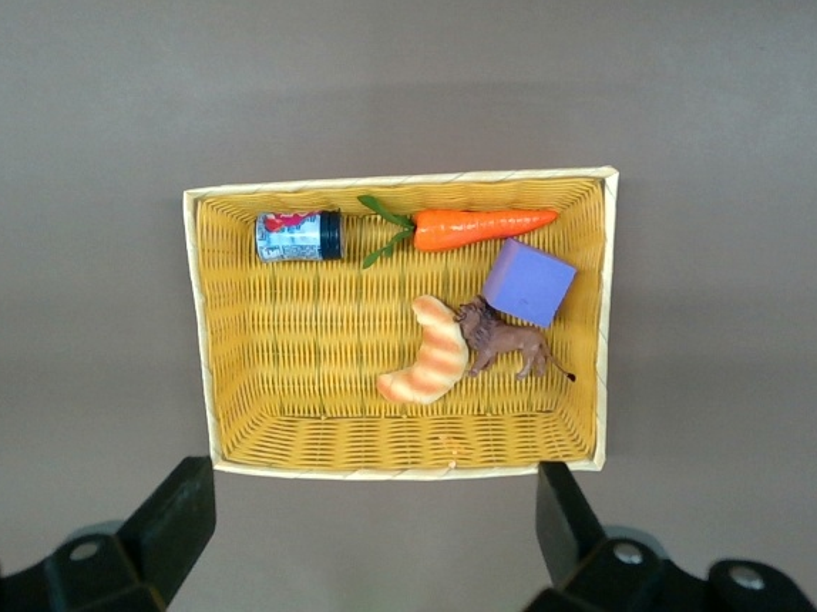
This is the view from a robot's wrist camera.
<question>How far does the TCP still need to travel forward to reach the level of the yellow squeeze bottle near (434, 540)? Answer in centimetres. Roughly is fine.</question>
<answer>can't see any yellow squeeze bottle</answer>
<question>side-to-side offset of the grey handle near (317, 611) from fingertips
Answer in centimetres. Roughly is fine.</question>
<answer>grey handle not found</answer>
